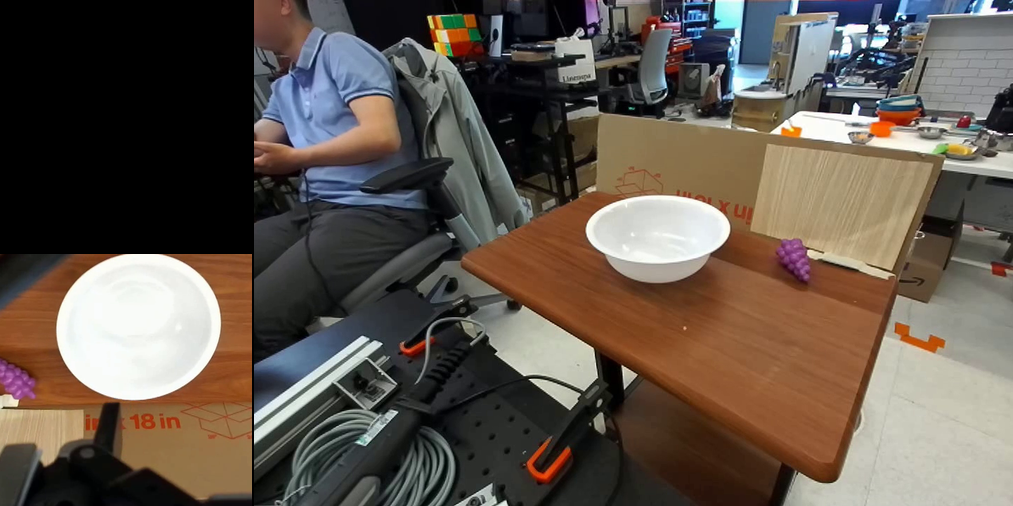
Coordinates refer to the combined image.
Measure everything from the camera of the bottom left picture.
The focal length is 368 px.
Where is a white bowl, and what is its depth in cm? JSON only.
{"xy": [138, 336], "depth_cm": 54.3}
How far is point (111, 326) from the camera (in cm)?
52.8
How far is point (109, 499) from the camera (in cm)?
9.4
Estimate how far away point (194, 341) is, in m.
0.507
